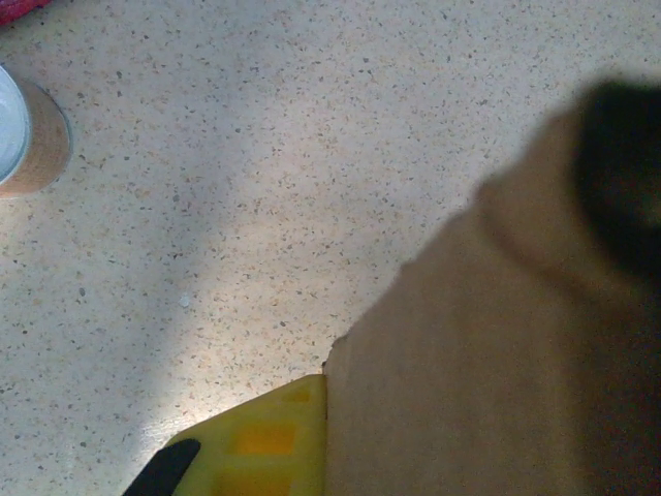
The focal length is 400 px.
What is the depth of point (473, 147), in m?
0.336
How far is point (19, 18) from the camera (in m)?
0.235
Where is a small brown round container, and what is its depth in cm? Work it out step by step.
Location: (44, 154)
Edge pixels: (35, 85), (35, 191)
Apparent span = 191 − 85 = 106 px
Actual span ≈ 6.0 cm
Depth = focal length × actual span ÷ apparent span = 400 × 6.0 ÷ 106 = 22.6 cm
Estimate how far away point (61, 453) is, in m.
0.267
